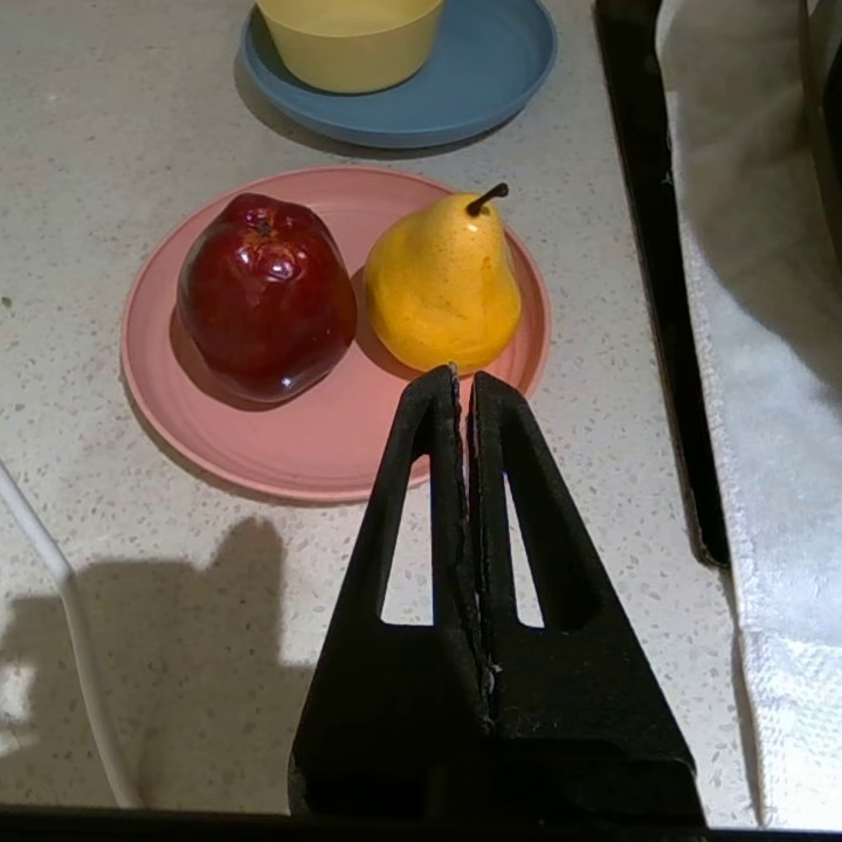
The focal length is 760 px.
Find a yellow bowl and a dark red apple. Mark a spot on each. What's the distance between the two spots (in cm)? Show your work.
Yellow bowl: pixel (354, 45), depth ~ 43.1 cm
Dark red apple: pixel (266, 302), depth ~ 27.8 cm
Offset across the image ~ 17.5 cm
Depth offset = 43.1 - 27.8 = 15.3 cm
Straight-line distance = sqrt(offset across the image**2 + depth offset**2) = sqrt(17.5**2 + 15.3**2) = 23.2 cm
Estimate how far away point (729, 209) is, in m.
0.398
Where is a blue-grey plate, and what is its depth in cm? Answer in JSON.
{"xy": [484, 71], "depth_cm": 47.3}
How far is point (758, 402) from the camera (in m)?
0.344
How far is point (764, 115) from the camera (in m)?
0.434
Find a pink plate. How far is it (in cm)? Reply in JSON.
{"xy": [297, 451], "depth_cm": 32.0}
